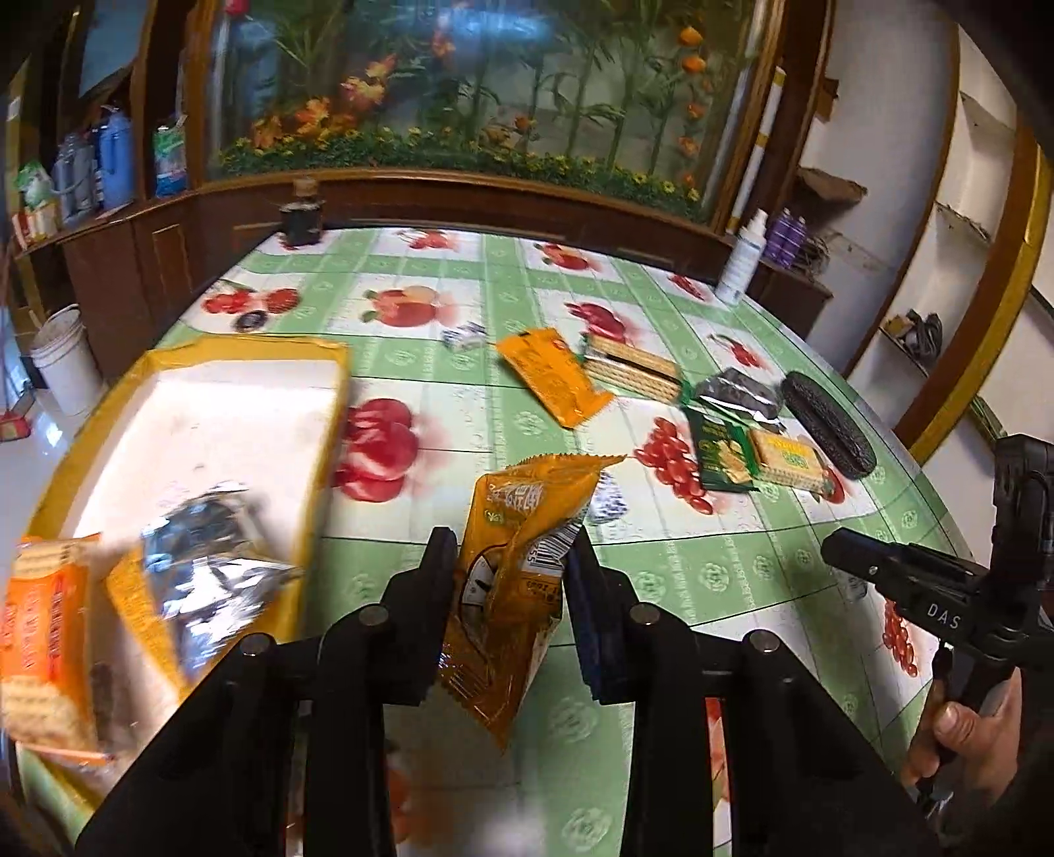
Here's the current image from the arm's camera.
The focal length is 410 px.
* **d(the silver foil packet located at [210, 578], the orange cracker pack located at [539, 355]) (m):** 0.262
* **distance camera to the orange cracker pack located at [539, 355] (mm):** 307
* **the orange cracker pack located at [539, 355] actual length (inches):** 3.4
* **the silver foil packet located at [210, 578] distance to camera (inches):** 4.4
